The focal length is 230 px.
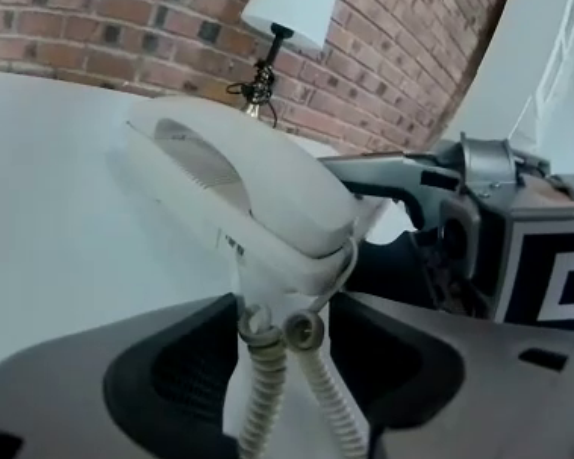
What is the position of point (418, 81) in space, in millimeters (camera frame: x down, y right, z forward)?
(-496, 469, 626)

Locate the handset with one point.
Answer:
[246,179]

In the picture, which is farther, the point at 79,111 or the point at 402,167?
the point at 79,111

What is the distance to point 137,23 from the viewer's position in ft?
0.892

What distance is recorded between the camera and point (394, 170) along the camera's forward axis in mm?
125

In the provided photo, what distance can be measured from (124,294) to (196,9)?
49.8 centimetres

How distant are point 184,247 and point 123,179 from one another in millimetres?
106

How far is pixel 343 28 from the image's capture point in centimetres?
42.3

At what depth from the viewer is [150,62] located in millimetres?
338

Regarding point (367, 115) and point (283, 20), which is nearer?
point (283, 20)

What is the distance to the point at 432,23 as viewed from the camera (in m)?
0.476

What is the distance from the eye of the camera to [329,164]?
0.449ft

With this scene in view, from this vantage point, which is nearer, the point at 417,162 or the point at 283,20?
the point at 417,162

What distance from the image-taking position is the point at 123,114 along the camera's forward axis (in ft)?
0.941

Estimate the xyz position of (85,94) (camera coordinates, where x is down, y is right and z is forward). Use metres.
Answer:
(-0.226, -0.366, 0.279)

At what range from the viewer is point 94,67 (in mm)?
293

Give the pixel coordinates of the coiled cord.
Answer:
(320, 437)

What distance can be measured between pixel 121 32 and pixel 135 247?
17.44 inches

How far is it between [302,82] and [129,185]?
19.13 inches
